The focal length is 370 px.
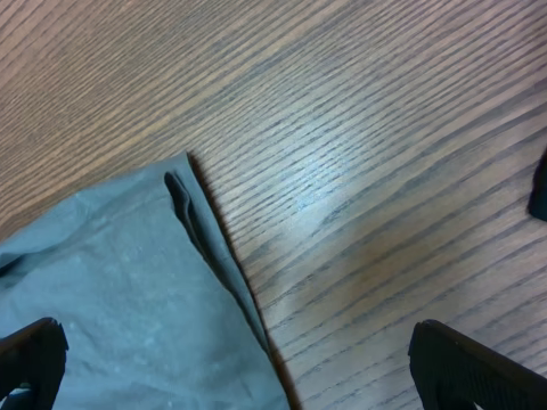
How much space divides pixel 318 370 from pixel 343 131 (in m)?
0.127

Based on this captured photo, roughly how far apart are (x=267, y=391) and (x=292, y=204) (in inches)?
4.06

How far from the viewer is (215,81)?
8.33 inches

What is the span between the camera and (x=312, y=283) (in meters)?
0.200

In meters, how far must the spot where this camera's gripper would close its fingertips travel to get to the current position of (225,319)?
0.119

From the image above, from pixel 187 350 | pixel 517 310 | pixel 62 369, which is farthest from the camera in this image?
pixel 187 350

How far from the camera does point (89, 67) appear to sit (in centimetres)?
22.7

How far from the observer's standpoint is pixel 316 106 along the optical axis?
201 millimetres

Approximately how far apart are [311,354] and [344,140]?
0.115 meters

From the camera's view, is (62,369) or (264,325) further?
(264,325)

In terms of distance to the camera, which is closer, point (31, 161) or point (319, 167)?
point (319, 167)

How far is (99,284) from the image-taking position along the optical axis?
0.222 metres

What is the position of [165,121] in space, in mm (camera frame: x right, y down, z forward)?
(-65, -50, 216)

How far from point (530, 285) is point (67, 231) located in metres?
0.256

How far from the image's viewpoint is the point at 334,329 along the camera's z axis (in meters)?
0.197

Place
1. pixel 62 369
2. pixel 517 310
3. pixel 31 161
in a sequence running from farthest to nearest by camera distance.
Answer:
pixel 31 161 → pixel 517 310 → pixel 62 369

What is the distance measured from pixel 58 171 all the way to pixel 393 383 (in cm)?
23.3

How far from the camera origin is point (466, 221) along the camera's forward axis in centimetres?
18.7

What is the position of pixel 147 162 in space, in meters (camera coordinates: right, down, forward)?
(-0.077, -0.026, 0.219)

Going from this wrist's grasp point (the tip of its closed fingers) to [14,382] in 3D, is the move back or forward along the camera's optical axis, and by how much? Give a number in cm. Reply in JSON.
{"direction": "back", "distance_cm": 2.5}

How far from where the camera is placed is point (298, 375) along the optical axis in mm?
200

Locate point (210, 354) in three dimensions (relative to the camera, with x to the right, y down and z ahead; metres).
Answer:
(-0.036, 0.086, 0.209)

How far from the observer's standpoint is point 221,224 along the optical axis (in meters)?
0.209

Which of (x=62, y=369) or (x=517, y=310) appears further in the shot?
(x=517, y=310)

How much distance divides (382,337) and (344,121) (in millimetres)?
113

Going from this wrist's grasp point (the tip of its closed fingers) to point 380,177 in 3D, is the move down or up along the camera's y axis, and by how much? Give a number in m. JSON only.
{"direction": "up", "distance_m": 0.049}

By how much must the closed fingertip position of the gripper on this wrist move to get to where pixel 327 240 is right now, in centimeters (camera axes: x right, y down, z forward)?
(3.8, -1.6, 10.4)
